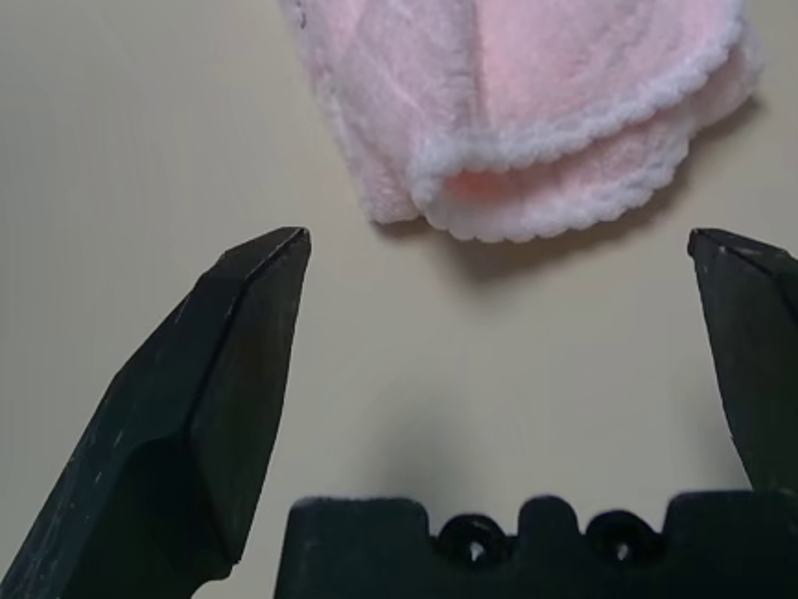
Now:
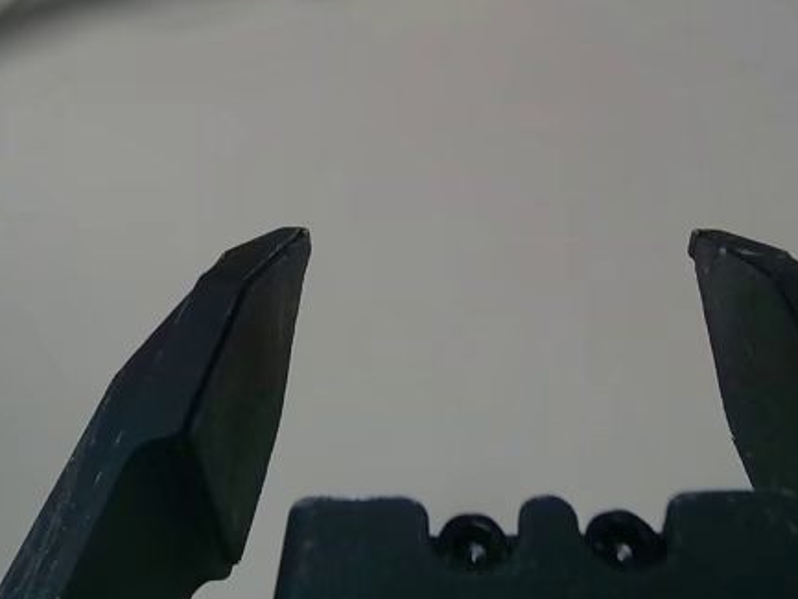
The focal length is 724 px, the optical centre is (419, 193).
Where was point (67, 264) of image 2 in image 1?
out of view
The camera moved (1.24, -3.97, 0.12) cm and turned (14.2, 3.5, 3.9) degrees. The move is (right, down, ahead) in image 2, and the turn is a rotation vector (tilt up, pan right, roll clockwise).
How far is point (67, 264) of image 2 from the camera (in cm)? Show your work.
In image 1: out of view, so can't triangulate
Depth ≈ 26.5 cm
